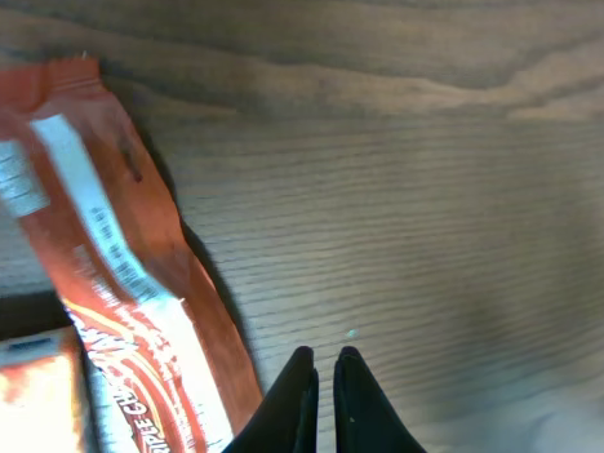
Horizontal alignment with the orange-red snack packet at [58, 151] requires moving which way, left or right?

Left

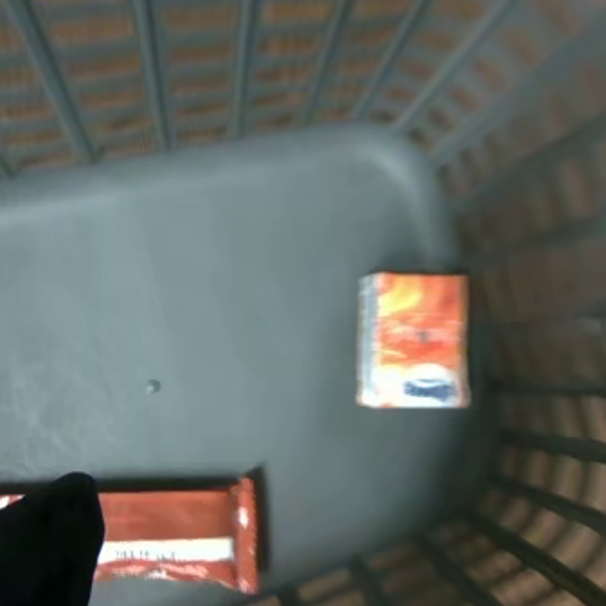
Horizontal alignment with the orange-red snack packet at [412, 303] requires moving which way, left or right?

Right

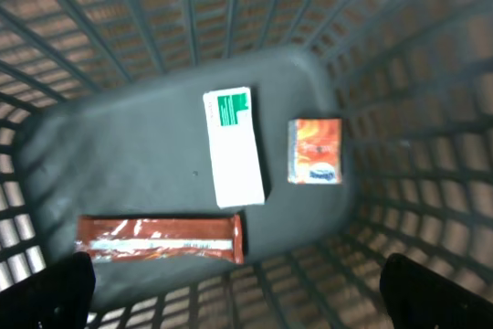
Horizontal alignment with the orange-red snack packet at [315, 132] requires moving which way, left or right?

Right

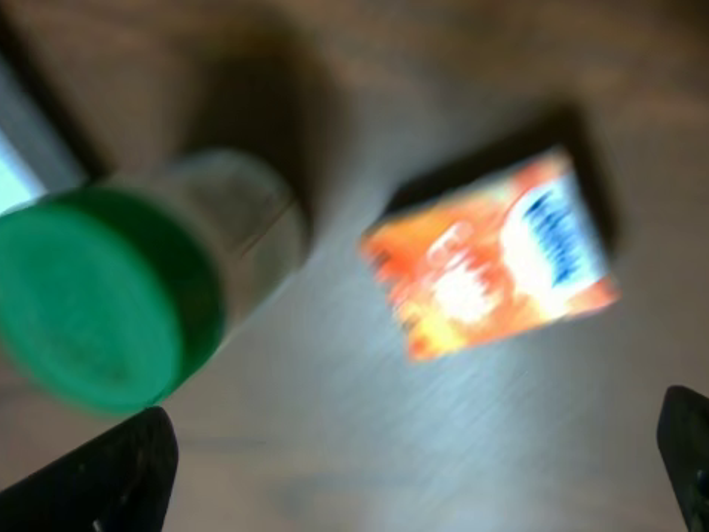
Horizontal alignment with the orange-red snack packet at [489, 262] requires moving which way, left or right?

Right

